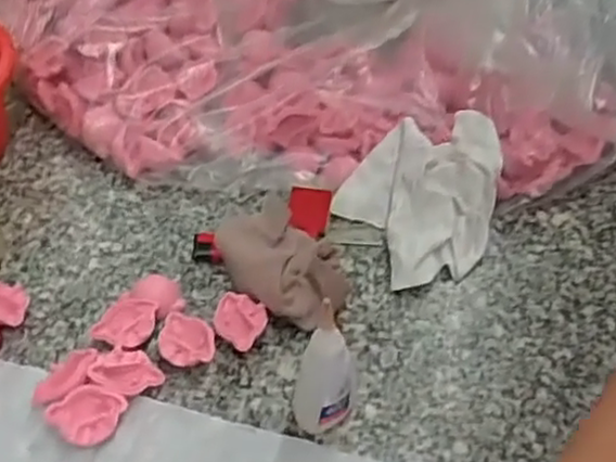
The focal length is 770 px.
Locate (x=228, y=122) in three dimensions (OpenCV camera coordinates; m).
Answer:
(-0.053, -0.073, 0.515)

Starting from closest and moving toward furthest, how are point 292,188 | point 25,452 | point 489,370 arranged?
point 25,452 → point 489,370 → point 292,188

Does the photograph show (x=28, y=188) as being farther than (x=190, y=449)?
Yes

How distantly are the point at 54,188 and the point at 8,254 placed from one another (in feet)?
0.197

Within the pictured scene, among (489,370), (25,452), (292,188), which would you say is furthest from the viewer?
(292,188)

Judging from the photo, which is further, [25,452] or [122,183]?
[122,183]

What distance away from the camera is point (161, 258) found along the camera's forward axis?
0.471m

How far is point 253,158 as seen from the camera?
50.5cm

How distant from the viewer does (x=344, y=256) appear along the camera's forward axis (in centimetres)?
47.4

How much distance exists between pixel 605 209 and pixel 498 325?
0.128m

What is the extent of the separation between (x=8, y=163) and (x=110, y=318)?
0.164 meters

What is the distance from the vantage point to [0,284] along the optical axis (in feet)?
1.423

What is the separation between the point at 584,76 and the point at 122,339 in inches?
13.59

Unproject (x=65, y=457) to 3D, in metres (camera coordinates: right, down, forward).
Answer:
(-0.120, 0.112, 0.378)

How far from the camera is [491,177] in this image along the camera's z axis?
1.557 ft

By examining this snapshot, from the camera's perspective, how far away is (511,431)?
0.395m

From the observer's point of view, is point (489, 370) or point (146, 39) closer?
point (489, 370)

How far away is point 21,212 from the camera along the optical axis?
1.626 feet

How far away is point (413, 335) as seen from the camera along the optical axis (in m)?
0.435

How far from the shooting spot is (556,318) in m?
0.445

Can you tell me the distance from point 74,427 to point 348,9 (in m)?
0.334

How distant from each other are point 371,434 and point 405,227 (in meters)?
0.135

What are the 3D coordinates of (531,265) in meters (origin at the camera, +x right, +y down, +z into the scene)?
(0.136, 0.021, 0.472)
